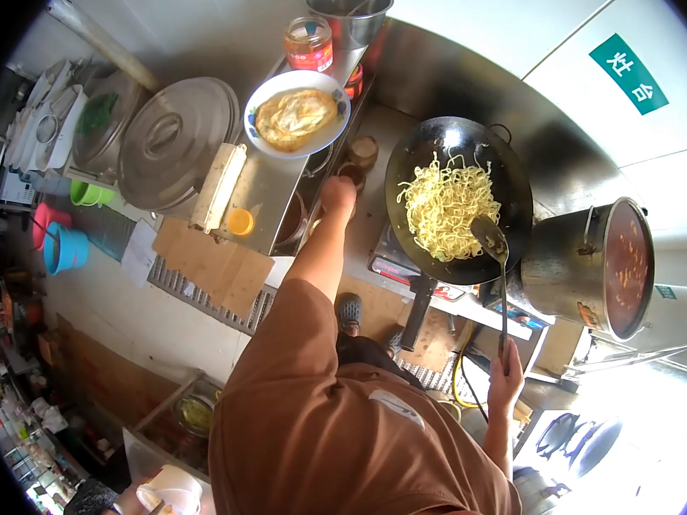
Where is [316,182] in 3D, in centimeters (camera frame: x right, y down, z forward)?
(-6.4, -17.6, 60.3)

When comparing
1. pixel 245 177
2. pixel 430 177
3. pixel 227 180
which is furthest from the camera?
pixel 430 177

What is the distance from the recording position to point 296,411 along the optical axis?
0.602ft

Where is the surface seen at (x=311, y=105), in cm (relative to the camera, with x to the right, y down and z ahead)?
(-5.4, -24.0, 36.9)

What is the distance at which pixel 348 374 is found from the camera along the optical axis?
506 millimetres

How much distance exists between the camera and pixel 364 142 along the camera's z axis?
2.237 feet

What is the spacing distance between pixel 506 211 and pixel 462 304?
347 mm

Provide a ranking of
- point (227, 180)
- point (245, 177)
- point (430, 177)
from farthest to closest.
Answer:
1. point (430, 177)
2. point (245, 177)
3. point (227, 180)

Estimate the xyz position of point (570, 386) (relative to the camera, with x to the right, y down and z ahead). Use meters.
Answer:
(1.124, 0.641, 0.838)

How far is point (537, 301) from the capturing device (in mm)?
628

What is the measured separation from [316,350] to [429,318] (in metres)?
1.17

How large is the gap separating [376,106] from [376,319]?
950 mm

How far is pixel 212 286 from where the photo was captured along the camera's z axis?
1.29 meters

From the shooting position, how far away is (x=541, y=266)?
0.57 m

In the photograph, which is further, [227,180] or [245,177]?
[245,177]

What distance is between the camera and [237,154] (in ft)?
1.15

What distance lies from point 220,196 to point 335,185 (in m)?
0.25

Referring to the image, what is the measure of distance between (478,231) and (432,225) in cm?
12.9

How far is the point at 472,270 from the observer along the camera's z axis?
0.56m

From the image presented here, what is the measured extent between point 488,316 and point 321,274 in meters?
0.70

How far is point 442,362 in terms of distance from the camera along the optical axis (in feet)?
4.17

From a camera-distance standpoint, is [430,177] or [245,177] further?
[430,177]
